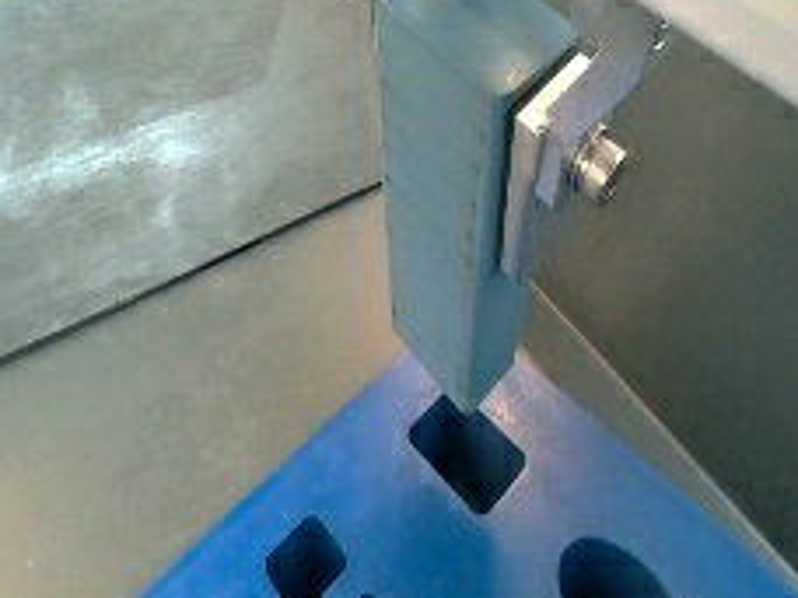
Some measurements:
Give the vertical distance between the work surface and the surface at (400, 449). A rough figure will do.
Roughly 2 inches.
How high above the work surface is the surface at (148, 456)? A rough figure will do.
Roughly 0 inches.
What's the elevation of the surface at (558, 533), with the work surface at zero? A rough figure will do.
Roughly 2 inches.
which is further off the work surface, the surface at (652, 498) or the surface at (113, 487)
The surface at (652, 498).
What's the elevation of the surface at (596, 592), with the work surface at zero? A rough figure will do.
Roughly 1 inch.
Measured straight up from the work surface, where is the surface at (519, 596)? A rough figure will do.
Roughly 2 inches.
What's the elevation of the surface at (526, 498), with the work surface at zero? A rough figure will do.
Roughly 2 inches.
